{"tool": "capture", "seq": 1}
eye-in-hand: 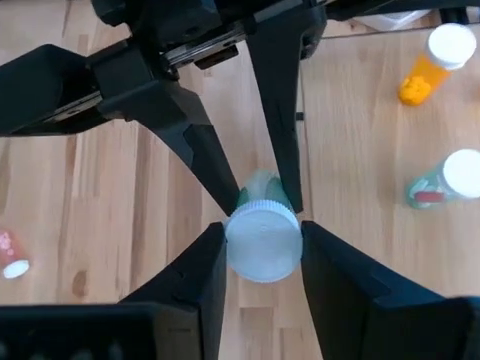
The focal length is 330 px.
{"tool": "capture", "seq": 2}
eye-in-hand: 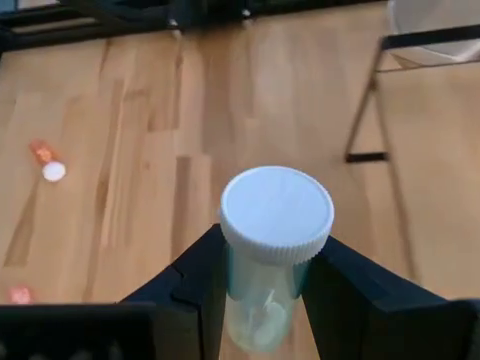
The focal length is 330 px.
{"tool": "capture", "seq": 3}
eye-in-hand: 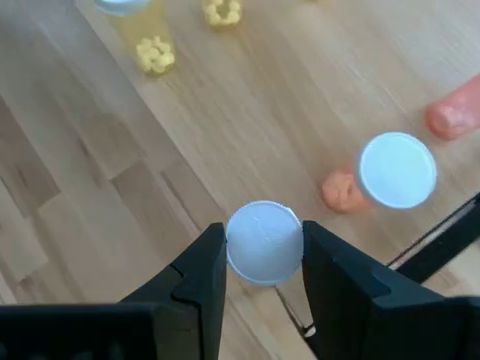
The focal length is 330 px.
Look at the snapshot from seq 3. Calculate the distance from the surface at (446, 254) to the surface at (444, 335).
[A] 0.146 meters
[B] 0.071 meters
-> [A]
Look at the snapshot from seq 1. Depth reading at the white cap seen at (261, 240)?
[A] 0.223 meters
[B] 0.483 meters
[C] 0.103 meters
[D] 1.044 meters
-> [C]
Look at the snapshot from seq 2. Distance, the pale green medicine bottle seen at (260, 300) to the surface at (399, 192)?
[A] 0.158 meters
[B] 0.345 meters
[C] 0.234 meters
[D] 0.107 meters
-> [A]
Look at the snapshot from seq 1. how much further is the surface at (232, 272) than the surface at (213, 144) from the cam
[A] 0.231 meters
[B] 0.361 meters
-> [A]
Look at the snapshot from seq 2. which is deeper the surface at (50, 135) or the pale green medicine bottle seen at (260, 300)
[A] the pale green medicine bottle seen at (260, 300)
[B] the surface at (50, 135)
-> [B]
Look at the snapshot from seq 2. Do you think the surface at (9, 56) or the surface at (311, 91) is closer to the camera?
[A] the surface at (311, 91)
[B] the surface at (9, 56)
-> [A]
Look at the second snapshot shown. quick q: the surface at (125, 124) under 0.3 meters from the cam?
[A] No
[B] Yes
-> [A]
